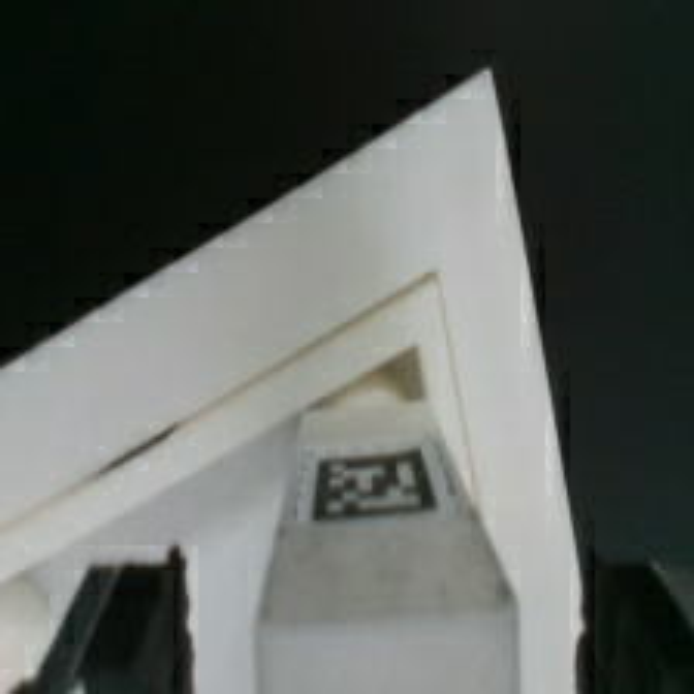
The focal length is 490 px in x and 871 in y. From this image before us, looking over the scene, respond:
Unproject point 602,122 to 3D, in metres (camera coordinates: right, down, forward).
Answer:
(0.071, -0.035, 0.139)

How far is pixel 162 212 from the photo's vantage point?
140 mm

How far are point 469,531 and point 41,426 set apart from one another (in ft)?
0.334

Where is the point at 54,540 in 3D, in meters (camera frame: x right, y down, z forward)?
(-0.072, 0.027, 0.119)

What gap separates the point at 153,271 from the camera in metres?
0.142

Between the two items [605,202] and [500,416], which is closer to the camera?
[500,416]

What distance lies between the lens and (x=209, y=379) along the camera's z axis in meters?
0.116

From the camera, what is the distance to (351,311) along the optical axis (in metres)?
0.116

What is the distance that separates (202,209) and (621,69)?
0.120 m

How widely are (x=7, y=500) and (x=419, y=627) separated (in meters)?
0.110

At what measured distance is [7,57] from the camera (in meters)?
0.137

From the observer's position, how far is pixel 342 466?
9.2 cm

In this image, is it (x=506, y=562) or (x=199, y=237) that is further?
(x=199, y=237)

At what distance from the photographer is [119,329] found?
11.5cm

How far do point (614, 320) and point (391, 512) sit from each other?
9.9cm

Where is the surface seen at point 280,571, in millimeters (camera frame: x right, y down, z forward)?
(-10, 17, 65)

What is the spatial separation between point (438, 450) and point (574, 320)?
7.1cm

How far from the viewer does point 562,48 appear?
13.7cm

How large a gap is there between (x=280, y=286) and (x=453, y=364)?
4.2 cm

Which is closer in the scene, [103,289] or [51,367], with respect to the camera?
[51,367]

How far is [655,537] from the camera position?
0.148 metres
